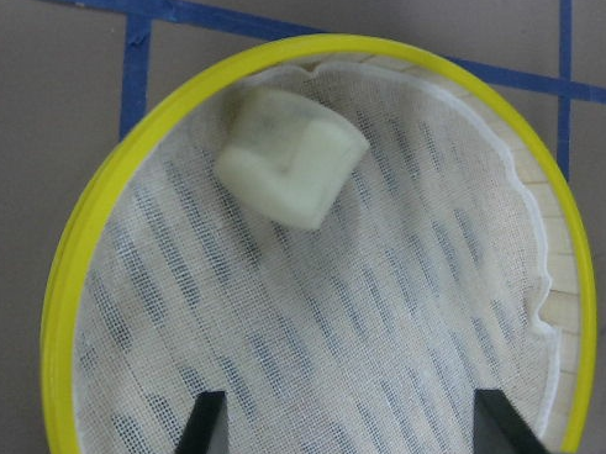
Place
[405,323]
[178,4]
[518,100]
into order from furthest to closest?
[518,100] → [405,323] → [178,4]

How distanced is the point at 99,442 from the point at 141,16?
162 millimetres

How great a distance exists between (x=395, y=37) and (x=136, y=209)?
0.511ft

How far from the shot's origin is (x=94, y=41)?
0.721 feet

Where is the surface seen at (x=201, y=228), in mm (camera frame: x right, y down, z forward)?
(-39, 1, 219)

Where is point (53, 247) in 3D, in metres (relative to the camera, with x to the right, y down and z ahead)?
(-0.093, 0.008, 0.214)

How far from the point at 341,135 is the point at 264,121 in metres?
0.03

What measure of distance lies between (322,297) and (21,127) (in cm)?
13.4

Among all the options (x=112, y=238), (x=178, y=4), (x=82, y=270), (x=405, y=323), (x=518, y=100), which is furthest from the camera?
(x=518, y=100)

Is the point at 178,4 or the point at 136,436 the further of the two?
the point at 178,4

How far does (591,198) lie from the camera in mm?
341

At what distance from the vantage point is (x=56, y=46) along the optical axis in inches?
8.43

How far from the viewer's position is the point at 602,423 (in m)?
0.34

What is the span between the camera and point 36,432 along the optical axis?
0.697 ft

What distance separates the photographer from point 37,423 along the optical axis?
0.21 m

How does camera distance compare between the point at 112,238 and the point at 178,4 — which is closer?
the point at 112,238

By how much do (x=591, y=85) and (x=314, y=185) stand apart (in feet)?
0.72

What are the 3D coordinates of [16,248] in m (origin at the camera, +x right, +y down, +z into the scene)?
(-0.104, 0.008, 0.209)

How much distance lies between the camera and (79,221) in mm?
176

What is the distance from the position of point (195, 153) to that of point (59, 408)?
0.10 meters

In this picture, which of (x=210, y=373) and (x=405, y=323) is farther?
(x=405, y=323)

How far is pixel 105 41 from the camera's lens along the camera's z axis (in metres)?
0.22

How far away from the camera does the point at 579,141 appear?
1.103 feet
